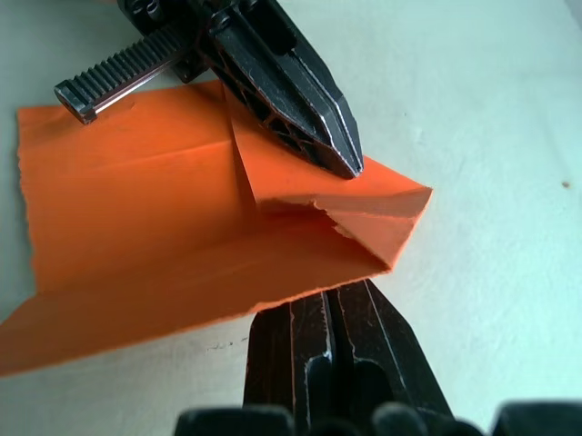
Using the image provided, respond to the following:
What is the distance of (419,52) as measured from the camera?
0.184 metres

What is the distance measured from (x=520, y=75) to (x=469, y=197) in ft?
0.295

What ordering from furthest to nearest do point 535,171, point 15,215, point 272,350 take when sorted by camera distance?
point 535,171, point 15,215, point 272,350

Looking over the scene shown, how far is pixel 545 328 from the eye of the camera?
139 millimetres

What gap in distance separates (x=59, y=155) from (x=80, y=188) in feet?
0.051

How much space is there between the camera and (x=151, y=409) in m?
0.103

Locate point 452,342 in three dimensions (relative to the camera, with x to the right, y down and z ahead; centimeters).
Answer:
(6.0, 4.7, 13.1)

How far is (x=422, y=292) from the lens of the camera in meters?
0.135

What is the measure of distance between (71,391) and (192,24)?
12.7cm

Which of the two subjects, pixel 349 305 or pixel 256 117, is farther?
pixel 256 117

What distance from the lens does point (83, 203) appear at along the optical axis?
122mm

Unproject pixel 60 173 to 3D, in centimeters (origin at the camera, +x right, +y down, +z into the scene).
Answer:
(-8.1, -1.5, 12.4)

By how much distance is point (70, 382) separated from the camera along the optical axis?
4.05 inches

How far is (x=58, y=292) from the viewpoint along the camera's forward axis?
110mm

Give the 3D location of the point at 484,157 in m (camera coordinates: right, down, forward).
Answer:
(0.090, -0.027, 0.166)

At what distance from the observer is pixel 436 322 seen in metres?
0.132

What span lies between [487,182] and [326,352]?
13.6 cm

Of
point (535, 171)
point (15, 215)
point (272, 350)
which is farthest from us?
point (535, 171)

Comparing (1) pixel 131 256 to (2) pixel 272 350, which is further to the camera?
(1) pixel 131 256

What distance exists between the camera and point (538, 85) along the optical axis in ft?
0.626

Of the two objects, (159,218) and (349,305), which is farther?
(159,218)

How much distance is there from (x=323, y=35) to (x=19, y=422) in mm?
189

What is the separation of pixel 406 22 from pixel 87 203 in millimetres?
180
